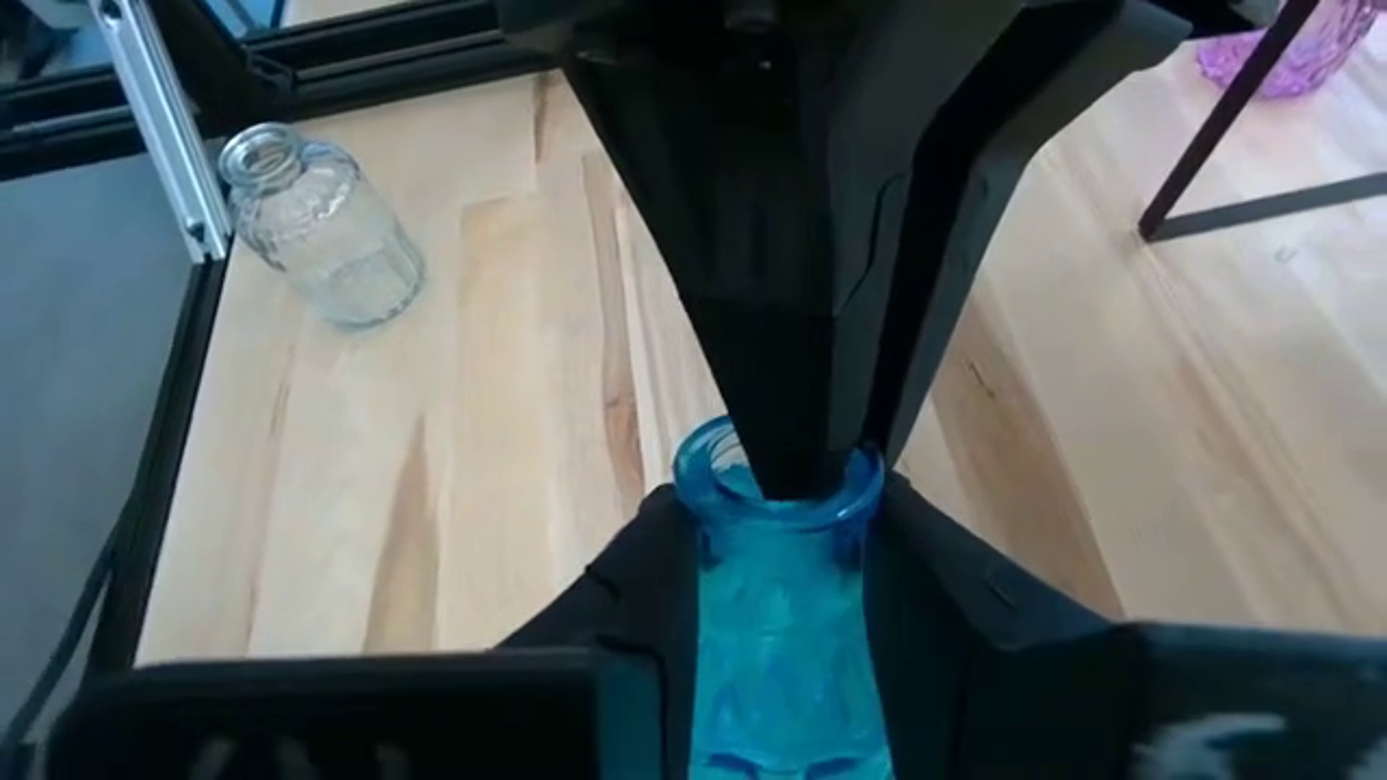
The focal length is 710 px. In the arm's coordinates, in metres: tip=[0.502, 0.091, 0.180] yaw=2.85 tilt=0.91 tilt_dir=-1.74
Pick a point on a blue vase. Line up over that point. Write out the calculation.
Blue vase: at (787, 705)
Spot straight below the gripper: (777, 510)
Error right in the image ≈ 0.000 m
Error up in the image ≈ -0.027 m
Image right, in the arm's axes = (cos(yaw), sin(yaw)) = (cos(2.85), sin(2.85)) = (-0.958, 0.287)
Image up, in the arm's axes = (-sin(yaw), cos(yaw)) = (-0.287, -0.958)
Move = error right × image right + error up × image up = 0.000 × (-0.958, 0.287) + (-0.027) × (-0.287, -0.958) = (0.008, 0.026) m
Target = tip + move = (0.502, 0.091) + (0.008, 0.026) = (0.510, 0.117) m
Distance to move = √(0.008² + 0.026²) = 0.027 m
Lined up before the move (within 0.02 m)? 0.027 ≥ 0.02, so no
